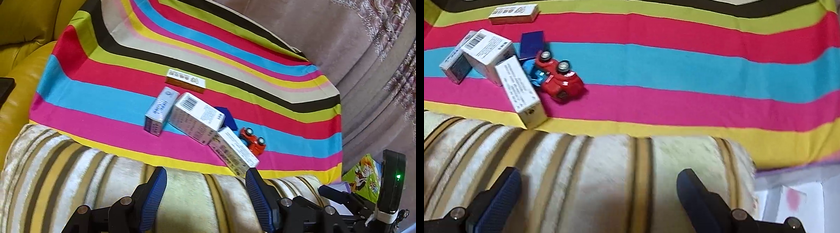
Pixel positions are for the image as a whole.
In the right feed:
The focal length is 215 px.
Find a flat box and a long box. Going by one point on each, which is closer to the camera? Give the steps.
Flat box: pixel (514, 13), depth: about 28.1 cm
Long box: pixel (520, 87), depth: about 18.5 cm
Comparison: 18.5 < 28.1
Closer to the camera: long box
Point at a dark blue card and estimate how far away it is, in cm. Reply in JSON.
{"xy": [533, 44], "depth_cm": 22.8}
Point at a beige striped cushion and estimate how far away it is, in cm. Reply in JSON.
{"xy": [596, 206], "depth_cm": 10.2}
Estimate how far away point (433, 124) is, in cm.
15.3
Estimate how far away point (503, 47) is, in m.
0.21
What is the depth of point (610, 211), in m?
0.10
